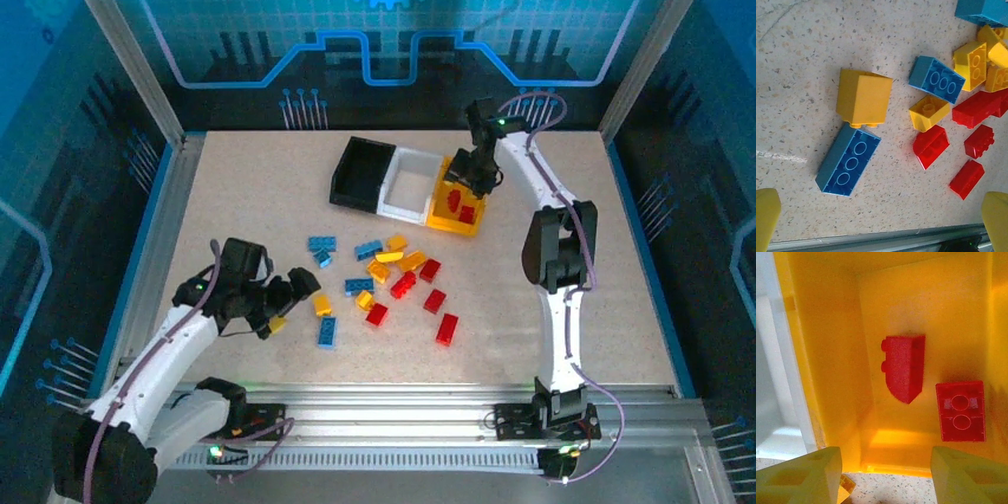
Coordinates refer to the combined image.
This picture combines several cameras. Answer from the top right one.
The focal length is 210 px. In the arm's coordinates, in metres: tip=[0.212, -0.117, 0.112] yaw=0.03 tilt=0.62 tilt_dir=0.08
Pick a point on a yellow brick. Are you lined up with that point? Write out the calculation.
Yellow brick: pixel (862, 97)
Where the gripper would land if lowered vertically: (808, 123)
Error right in the picture ≈ 0.035 m
Error up in the picture ≈ 0.024 m
Picture right, in the arm's axes = (cos(yaw), sin(yaw)) = (cos(0.03), sin(0.03)) = (1.000, 0.030)
Picture up, in the arm's axes = (-sin(yaw), cos(yaw)) = (-0.030, 1.000)
Move = error right · picture right + error up · picture up = 0.035 · (1.000, 0.030) + 0.024 · (-0.030, 1.000) = (0.034, 0.025) m
New position = tip + move = (0.212, -0.117) + (0.034, 0.025) = (0.246, -0.092) m
Distance to move = √(0.034² + 0.025²) = 0.042 m
Lined up (within 0.02 m)? 0.042 ≥ 0.02, so no
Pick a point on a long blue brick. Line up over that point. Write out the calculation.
Long blue brick: pixel (848, 166)
Where the gripper would land if lowered vertically: (808, 123)
Error right in the picture ≈ 0.025 m
Error up in the picture ≈ -0.043 m
Picture right, in the arm's axes = (cos(yaw), sin(yaw)) = (cos(0.03), sin(0.03)) = (1.000, 0.030)
Picture up, in the arm's axes = (-sin(yaw), cos(yaw)) = (-0.030, 1.000)
Move = error right · picture right + error up · picture up = 0.025 · (1.000, 0.030) + (-0.043) · (-0.030, 1.000) = (0.026, -0.042) m
New position = tip + move = (0.212, -0.117) + (0.026, -0.042) = (0.238, -0.159) m
Distance to move = √(0.026² + (-0.042)²) = 0.049 m
Lined up to begin with (within 0.02 m)? 0.049 ≥ 0.02, so no
